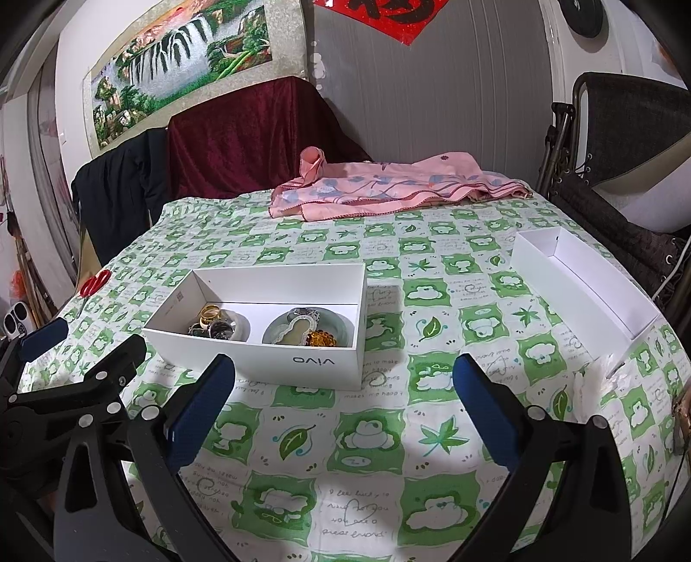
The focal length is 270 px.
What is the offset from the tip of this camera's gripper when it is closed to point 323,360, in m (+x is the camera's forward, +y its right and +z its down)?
(0.028, -0.013, 0.010)

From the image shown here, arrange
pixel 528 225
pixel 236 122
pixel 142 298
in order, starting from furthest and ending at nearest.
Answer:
pixel 236 122 → pixel 528 225 → pixel 142 298

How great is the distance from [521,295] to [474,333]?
81mm

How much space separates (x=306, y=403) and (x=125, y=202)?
3.287ft

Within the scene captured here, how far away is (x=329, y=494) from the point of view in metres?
0.12

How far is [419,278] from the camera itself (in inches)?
10.59

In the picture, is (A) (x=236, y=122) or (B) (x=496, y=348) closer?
(B) (x=496, y=348)

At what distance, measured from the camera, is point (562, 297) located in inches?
7.34

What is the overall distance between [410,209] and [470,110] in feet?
1.64

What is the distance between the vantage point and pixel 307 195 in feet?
1.63

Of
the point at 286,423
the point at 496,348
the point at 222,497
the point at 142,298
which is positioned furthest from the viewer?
the point at 142,298

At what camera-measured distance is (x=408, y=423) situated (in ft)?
0.48

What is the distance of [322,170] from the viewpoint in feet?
1.98

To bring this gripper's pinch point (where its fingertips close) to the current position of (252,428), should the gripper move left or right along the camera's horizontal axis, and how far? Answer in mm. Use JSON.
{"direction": "left", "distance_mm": 62}

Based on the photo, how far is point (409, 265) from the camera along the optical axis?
290mm

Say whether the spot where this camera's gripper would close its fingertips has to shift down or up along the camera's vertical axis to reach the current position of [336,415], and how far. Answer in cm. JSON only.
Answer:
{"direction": "down", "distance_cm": 4.9}

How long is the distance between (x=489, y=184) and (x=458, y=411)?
481 millimetres

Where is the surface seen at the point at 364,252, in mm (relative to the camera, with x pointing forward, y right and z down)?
(327, 27, -39)

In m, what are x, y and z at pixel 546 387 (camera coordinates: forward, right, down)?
(0.142, 0.150, 0.076)

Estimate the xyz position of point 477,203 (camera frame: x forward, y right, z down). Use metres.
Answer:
(0.424, 0.244, -0.147)

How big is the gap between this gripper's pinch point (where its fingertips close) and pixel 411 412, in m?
0.07

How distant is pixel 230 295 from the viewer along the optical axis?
26.3cm

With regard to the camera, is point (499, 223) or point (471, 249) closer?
point (471, 249)

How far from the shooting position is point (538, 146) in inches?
23.35

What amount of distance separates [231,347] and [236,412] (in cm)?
4.9

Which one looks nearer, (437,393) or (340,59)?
(437,393)

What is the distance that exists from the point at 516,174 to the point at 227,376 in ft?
3.02
